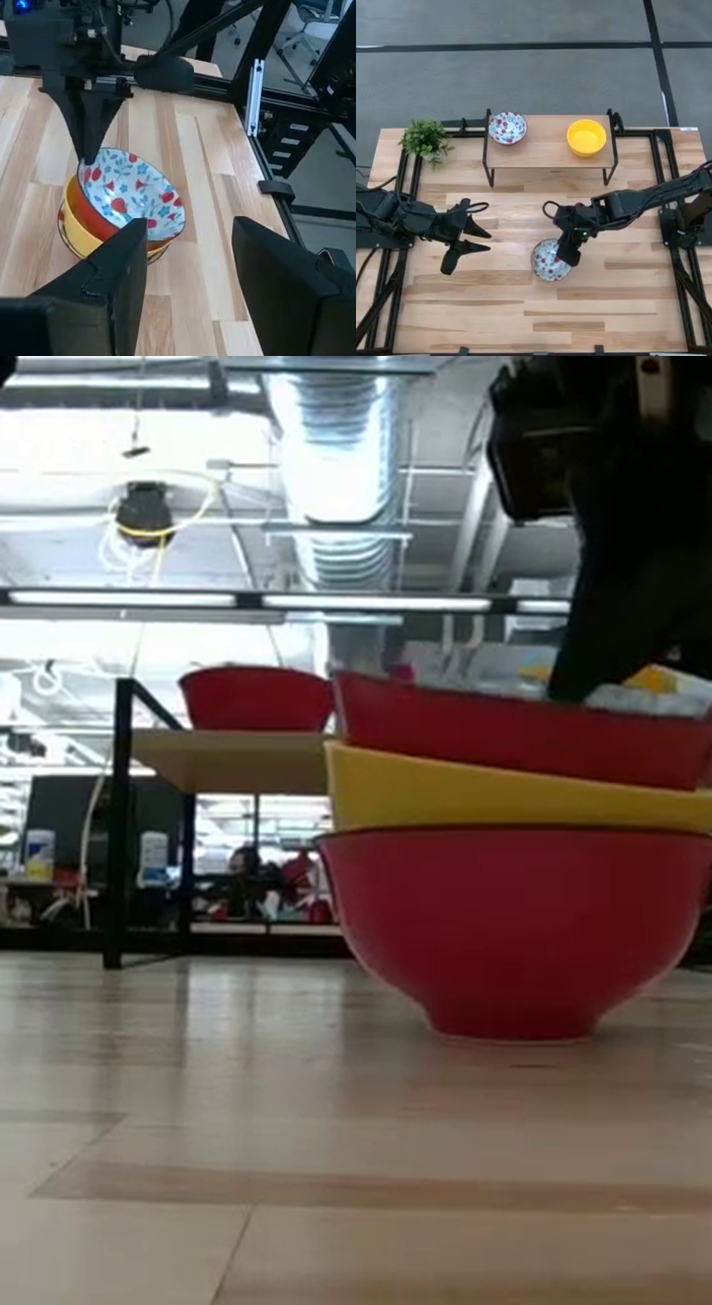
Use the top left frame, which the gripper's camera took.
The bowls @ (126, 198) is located 26.7 cm from the end effector's fingertips.
